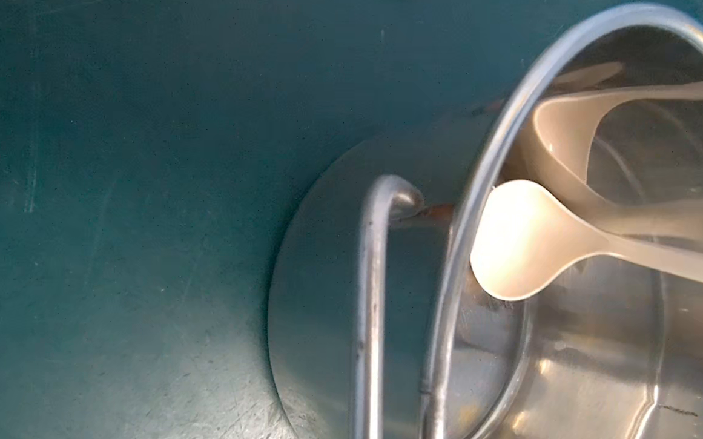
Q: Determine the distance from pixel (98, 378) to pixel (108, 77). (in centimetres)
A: 14.2 centimeters
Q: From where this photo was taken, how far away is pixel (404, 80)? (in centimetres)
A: 29.3 centimeters
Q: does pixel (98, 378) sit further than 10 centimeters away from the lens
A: yes
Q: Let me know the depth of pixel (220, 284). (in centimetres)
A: 23.8 centimeters
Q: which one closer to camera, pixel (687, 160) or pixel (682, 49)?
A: pixel (682, 49)
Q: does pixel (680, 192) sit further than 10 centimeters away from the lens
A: yes
